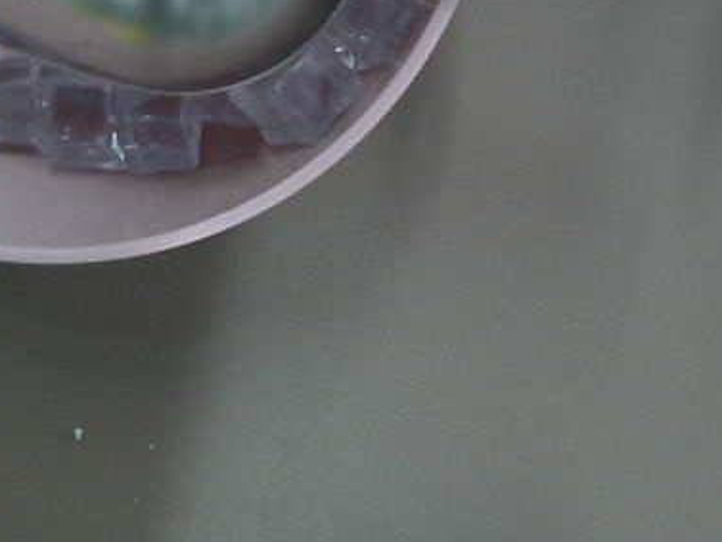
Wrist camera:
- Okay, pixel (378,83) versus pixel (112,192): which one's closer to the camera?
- Pixel (378,83)
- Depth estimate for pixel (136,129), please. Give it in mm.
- Roughly 246 millimetres
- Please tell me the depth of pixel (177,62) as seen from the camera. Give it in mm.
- Roughly 199 millimetres
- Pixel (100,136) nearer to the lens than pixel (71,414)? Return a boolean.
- True
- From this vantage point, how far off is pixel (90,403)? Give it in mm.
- Roughly 315 millimetres
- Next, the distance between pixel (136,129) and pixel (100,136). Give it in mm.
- Roughly 10 millimetres
